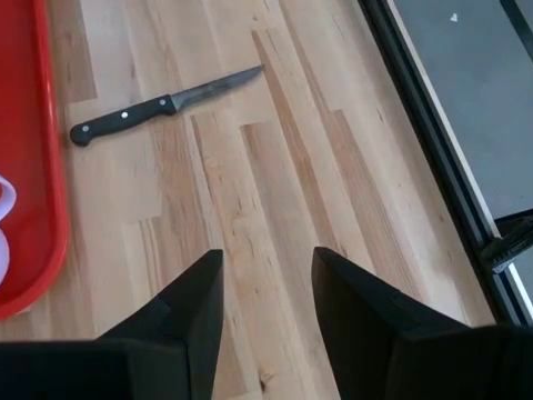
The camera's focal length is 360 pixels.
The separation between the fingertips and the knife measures 0.288 m.
